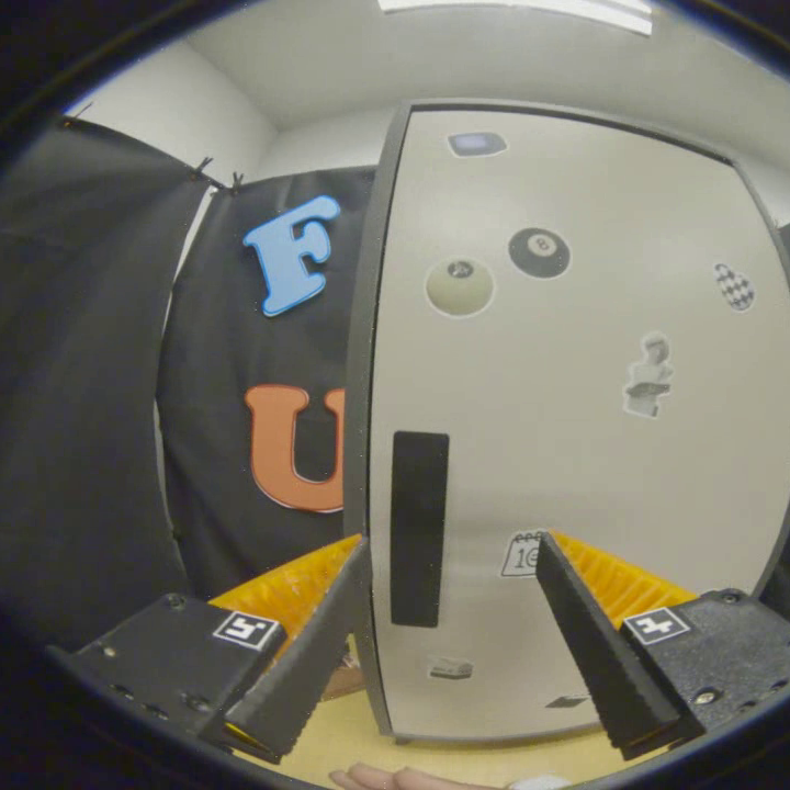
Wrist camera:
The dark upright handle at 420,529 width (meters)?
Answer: 0.033 m
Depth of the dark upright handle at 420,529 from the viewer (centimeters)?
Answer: 20.7 cm
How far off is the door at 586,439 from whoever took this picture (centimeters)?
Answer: 20.7 cm
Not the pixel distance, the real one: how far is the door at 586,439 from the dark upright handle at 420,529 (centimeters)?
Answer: 11.9 cm
